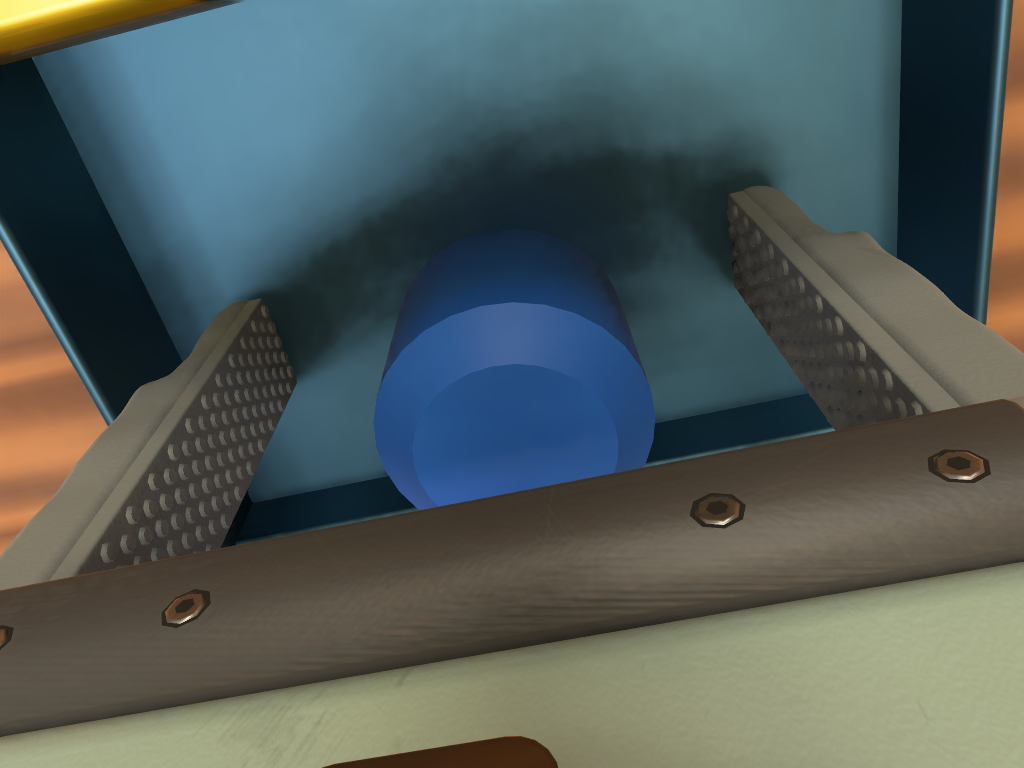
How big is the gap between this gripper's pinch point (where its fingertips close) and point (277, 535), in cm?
8.5

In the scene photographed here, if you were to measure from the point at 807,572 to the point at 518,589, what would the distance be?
0.92 inches

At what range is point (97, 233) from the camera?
0.550 feet

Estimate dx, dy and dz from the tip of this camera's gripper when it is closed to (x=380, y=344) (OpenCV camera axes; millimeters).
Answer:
(-30, 12, 6)

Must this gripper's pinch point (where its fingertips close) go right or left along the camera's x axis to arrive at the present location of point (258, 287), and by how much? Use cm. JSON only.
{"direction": "left", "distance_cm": 5.7}

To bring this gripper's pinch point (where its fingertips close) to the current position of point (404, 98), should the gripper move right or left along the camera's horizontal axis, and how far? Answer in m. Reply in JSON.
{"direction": "left", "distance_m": 0.020}

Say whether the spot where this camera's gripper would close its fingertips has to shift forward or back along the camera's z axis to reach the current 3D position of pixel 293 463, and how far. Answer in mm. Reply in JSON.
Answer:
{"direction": "forward", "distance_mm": 23}

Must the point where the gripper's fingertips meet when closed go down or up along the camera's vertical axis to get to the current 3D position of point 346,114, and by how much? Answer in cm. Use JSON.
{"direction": "up", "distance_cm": 3.5}

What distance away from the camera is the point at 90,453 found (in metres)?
0.131

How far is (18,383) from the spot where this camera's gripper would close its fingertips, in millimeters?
127

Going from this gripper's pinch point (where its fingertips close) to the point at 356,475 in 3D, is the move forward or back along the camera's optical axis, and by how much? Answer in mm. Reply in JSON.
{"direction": "forward", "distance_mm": 26}

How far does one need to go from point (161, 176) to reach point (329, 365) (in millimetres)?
57

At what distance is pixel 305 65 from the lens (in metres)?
0.159

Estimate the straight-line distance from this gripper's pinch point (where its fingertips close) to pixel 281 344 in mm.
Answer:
55

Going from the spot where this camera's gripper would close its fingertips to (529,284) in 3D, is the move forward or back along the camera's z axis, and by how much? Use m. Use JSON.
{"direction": "back", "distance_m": 0.036}

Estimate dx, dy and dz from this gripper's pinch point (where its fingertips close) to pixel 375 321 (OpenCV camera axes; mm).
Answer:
(-30, 7, 3)

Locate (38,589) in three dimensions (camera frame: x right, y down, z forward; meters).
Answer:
(-0.050, 0.022, 0.081)

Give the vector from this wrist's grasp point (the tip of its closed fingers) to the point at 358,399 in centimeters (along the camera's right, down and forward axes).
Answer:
(-3.6, 2.6, 1.4)

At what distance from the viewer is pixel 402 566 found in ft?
0.235

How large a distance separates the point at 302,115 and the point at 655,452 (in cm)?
11.3
